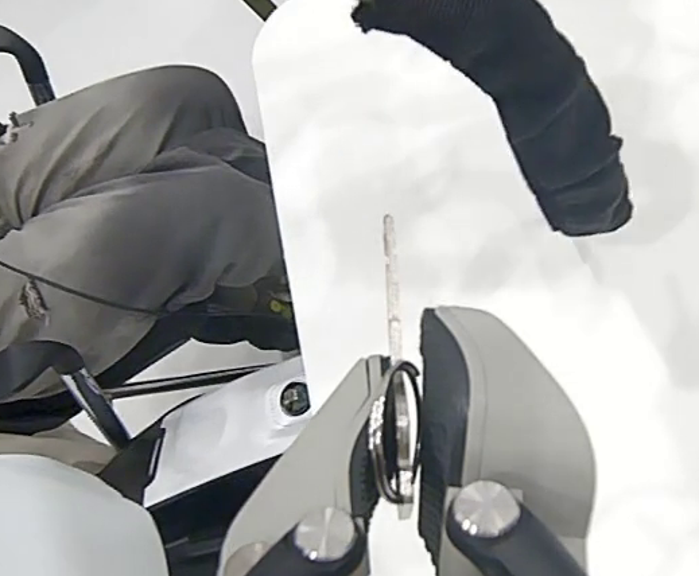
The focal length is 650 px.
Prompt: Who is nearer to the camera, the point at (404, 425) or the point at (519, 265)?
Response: The point at (404, 425)

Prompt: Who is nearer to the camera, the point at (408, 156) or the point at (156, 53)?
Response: The point at (408, 156)

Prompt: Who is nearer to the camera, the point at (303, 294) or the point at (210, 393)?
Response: The point at (303, 294)

